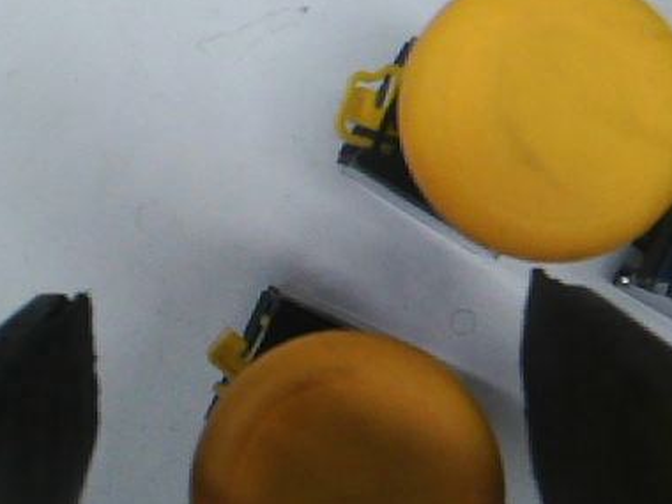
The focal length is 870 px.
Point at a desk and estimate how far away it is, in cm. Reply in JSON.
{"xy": [92, 25], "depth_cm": 18.3}
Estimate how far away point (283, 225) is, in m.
0.181
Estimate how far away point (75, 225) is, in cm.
17.9
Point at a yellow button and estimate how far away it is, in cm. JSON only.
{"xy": [349, 480], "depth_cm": 10.4}
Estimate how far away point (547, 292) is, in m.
0.119
